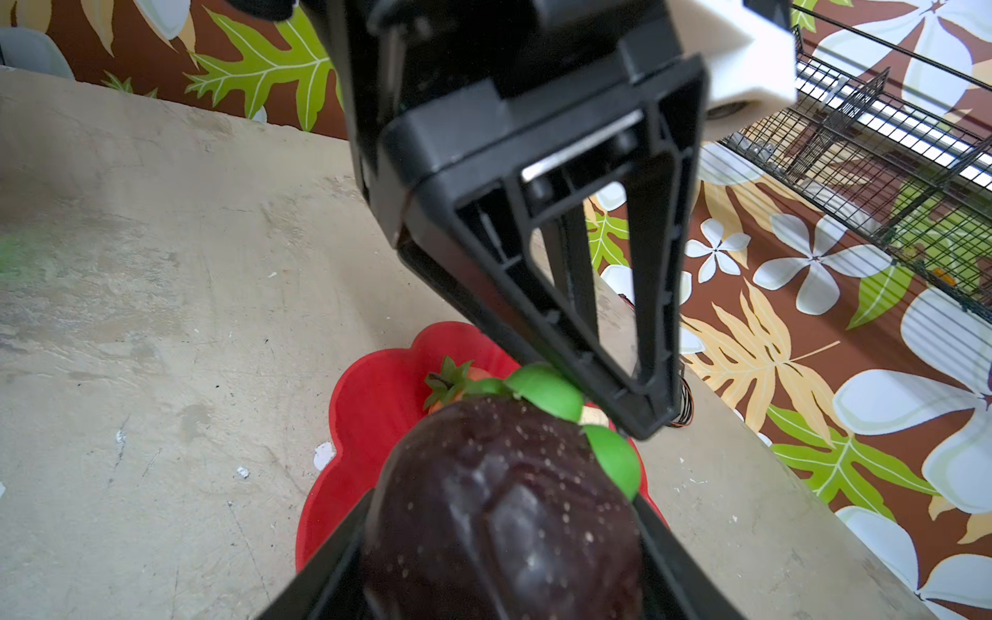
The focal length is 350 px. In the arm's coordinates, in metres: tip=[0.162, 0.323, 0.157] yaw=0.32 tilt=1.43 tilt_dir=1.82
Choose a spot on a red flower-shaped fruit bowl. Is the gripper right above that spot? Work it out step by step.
Red flower-shaped fruit bowl: at (380, 394)
Spot straight below the gripper: (491, 507)
Offset right in the picture ≈ -0.027 m
Offset up in the picture ≈ 0.115 m
Picture right, in the arm's axes = (cos(yaw), sin(yaw)) = (cos(0.32), sin(0.32)) = (0.949, 0.315)
Picture up, in the arm's axes = (-sin(yaw), cos(yaw)) = (-0.315, 0.949)
Move = offset right * picture right + offset up * picture up = -0.027 * (0.949, 0.315) + 0.115 * (-0.315, 0.949) = (-0.062, 0.101) m
Goal = tip + move = (0.162, 0.323) + (-0.062, 0.101) = (0.100, 0.424) m
Distance to move = sqrt((-0.062)^2 + 0.101^2) = 0.119 m
Lined up (within 0.02 m)? 0.119 >= 0.02, so no
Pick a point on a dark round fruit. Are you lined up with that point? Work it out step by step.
Dark round fruit: at (501, 528)
Spot straight below the gripper: (491, 507)
Offset right in the picture ≈ -0.014 m, after correcting for the viewing angle (in raw pixels, the point is right of the landing spot)
Offset up in the picture ≈ -0.020 m
Picture right, in the arm's axes = (cos(yaw), sin(yaw)) = (cos(0.32), sin(0.32)) = (0.949, 0.315)
Picture up, in the arm's axes = (-sin(yaw), cos(yaw)) = (-0.315, 0.949)
Move = offset right * picture right + offset up * picture up = -0.014 * (0.949, 0.315) + (-0.020) * (-0.315, 0.949) = (-0.007, -0.023) m
Goal = tip + move = (0.162, 0.323) + (-0.007, -0.023) = (0.155, 0.300) m
Distance to move = sqrt((-0.007)^2 + (-0.023)^2) = 0.024 m
Lined up (within 0.02 m)? 0.024 >= 0.02, so no
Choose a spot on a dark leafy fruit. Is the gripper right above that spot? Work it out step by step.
Dark leafy fruit: at (621, 455)
Spot straight below the gripper: (491, 507)
Offset right in the picture ≈ 0.015 m
Offset up in the picture ≈ -0.001 m
Picture right, in the arm's axes = (cos(yaw), sin(yaw)) = (cos(0.32), sin(0.32)) = (0.949, 0.315)
Picture up, in the arm's axes = (-sin(yaw), cos(yaw)) = (-0.315, 0.949)
Move = offset right * picture right + offset up * picture up = 0.015 * (0.949, 0.315) + (-0.001) * (-0.315, 0.949) = (0.015, 0.004) m
Goal = tip + move = (0.162, 0.323) + (0.015, 0.004) = (0.177, 0.327) m
Distance to move = sqrt(0.015^2 + 0.004^2) = 0.016 m
Lined up (within 0.02 m)? 0.016 < 0.02, so yes
